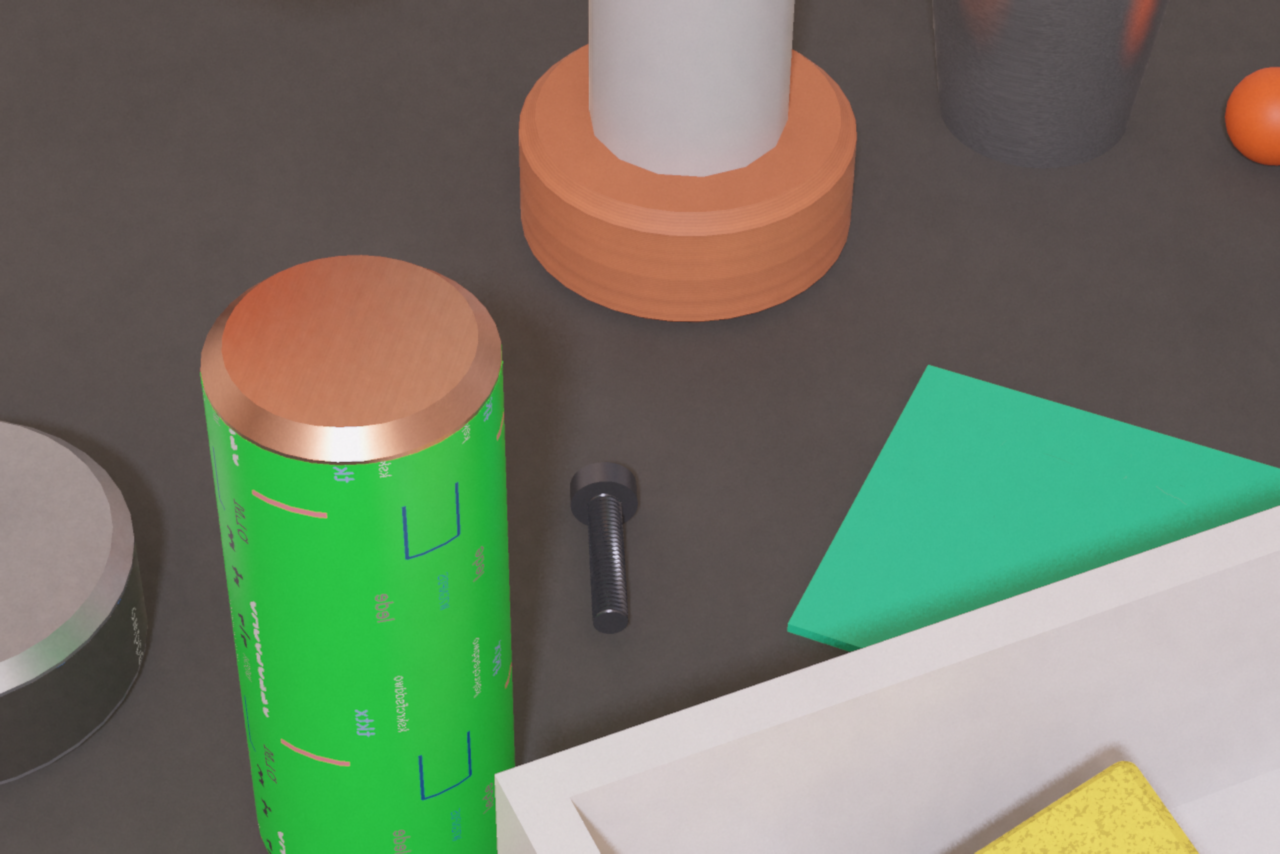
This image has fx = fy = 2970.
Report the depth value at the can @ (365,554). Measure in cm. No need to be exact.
Around 52 cm.
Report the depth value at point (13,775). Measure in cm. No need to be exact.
Around 61 cm.
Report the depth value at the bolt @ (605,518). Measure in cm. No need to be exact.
Around 66 cm.
